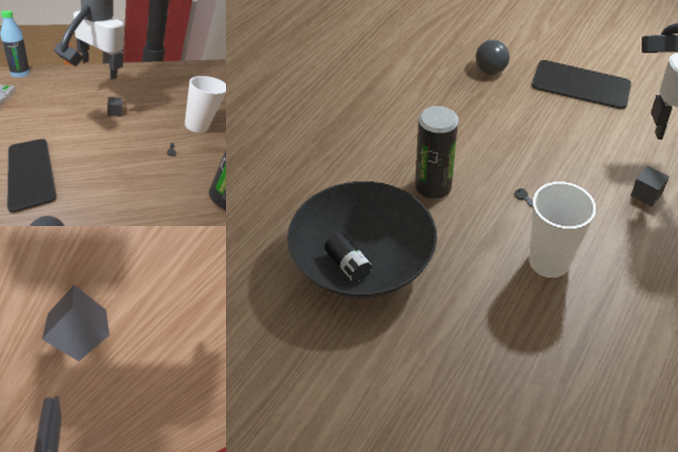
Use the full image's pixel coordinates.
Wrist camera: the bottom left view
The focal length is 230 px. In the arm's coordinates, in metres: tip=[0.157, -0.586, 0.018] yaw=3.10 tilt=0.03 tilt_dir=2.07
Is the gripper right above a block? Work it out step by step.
Block: pixel (76, 324)
Spot straight below the gripper: (134, 298)
Offset right in the image ~ -0.048 m
Offset up in the image ~ 0.000 m
Image right, in the arm's axes = (cos(yaw), sin(yaw)) = (cos(3.10), sin(3.10)) = (-0.999, 0.042)
Image up, in the arm's axes = (-sin(yaw), cos(yaw)) = (-0.042, -0.999)
Move = offset right * image right + offset up * image up = -0.048 * (-0.999, 0.042) + 0.000 * (-0.042, -0.999) = (0.048, -0.002) m
Target = tip + move = (0.157, -0.586) + (0.048, -0.002) = (0.205, -0.588) m
Length of the move = sqrt(0.048**2 + (-0.002)**2) = 0.048 m
Lined up (within 0.02 m)? 0.048 >= 0.02, so no
